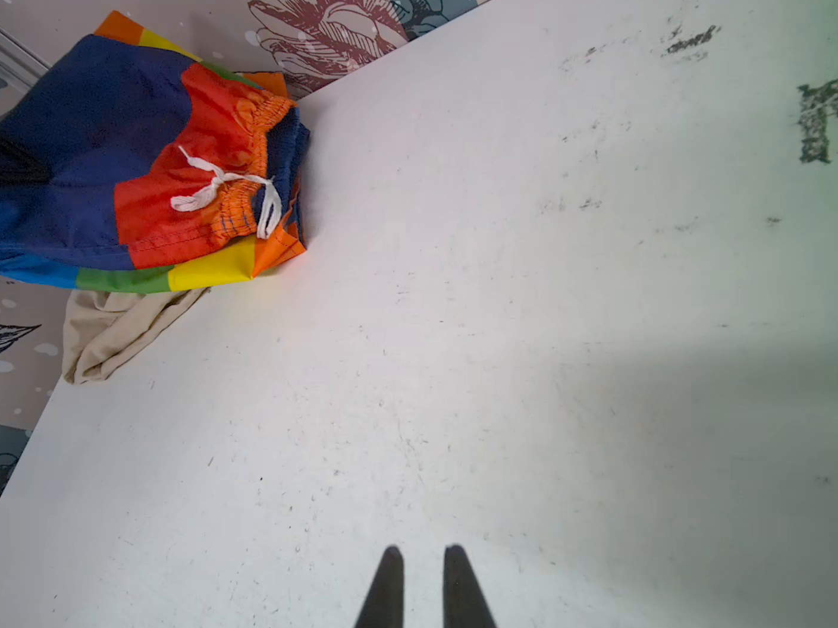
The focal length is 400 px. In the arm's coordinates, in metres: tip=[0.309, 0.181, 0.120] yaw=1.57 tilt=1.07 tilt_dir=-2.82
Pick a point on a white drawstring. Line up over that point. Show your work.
White drawstring: pixel (196, 201)
Where the gripper would land: (541, 572)
Offset right in the image ~ -0.238 m
Offset up in the image ~ 0.266 m
Image right, in the arm's axes = (cos(yaw), sin(yaw)) = (cos(1.57), sin(1.57)) = (0.001, 1.000)
Image up, in the arm's axes = (-sin(yaw), cos(yaw)) = (-1.000, 0.001)
Move = offset right * image right + offset up * image up = -0.238 * (0.001, 1.000) + 0.266 * (-1.000, 0.001) = (-0.266, -0.238) m
Goal = tip + move = (0.309, 0.181) + (-0.266, -0.238) = (0.043, -0.057) m
Distance to move = sqrt((-0.266)**2 + (-0.238)**2) = 0.357 m
Lined up before the move (within 0.02 m)? 0.357 >= 0.02, so no
